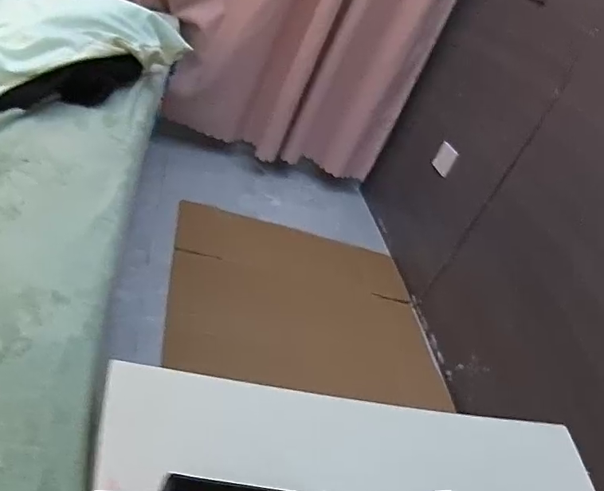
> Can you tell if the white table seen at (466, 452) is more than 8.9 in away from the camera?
Yes
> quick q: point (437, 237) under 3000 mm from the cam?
Yes
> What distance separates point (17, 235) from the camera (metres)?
0.362 m
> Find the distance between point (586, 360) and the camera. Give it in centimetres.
78.8 cm
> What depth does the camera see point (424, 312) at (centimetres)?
132.5 cm
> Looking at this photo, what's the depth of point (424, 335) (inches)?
50.5 in
